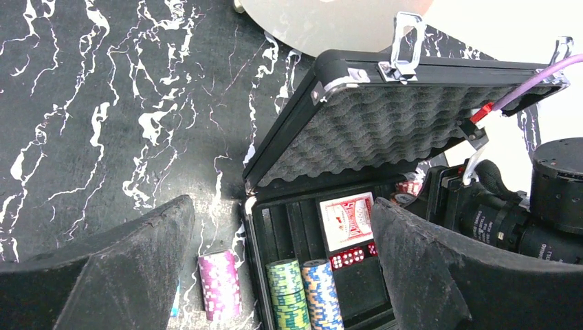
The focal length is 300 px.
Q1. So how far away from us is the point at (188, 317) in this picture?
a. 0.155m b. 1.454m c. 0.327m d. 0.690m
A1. c

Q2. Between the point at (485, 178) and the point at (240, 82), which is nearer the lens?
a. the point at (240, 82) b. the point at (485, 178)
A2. b

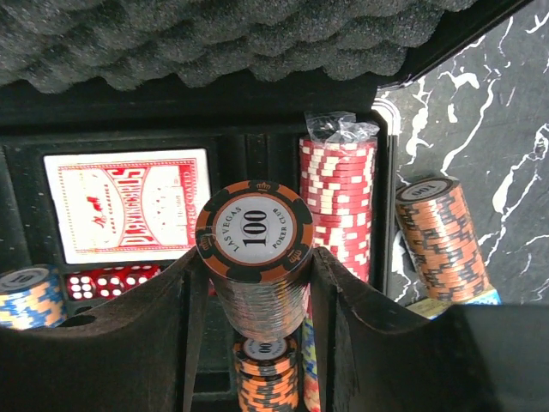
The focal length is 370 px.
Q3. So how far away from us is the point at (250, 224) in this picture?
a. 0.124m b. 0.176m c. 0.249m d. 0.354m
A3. a

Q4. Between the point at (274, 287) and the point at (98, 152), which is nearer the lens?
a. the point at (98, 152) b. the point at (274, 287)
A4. b

